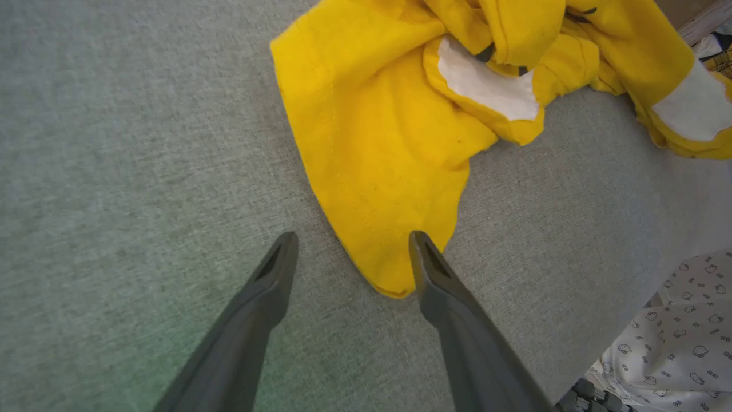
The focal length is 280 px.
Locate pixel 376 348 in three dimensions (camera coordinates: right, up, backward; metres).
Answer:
(0.005, -0.059, -0.111)

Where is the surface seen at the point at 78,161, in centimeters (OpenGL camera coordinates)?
(-9.8, 1.3, -9.3)

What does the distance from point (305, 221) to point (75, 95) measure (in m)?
0.097

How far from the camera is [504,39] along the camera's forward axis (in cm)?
12.7

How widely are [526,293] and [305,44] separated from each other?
0.154 m

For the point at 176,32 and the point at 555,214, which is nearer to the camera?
the point at 176,32

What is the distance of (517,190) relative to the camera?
15.7 cm

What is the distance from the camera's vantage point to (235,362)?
2.37 inches

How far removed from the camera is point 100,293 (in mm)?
86

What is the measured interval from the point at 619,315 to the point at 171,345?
23.0 centimetres

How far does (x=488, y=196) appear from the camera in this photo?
149 mm

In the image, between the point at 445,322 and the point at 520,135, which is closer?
the point at 445,322

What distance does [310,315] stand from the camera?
10.6cm

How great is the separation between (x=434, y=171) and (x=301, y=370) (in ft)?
0.308

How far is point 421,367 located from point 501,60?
14.3cm

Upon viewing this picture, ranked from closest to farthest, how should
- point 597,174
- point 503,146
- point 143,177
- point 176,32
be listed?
point 143,177 → point 176,32 → point 503,146 → point 597,174

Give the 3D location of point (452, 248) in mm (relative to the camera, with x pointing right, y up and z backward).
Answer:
(42, -23, -134)

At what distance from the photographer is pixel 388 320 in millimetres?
115

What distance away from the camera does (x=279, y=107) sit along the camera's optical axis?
0.123m

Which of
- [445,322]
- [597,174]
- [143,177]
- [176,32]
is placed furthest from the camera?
[597,174]

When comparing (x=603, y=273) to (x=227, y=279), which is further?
(x=603, y=273)

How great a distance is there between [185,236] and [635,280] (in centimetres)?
25.4

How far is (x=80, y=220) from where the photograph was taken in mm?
89
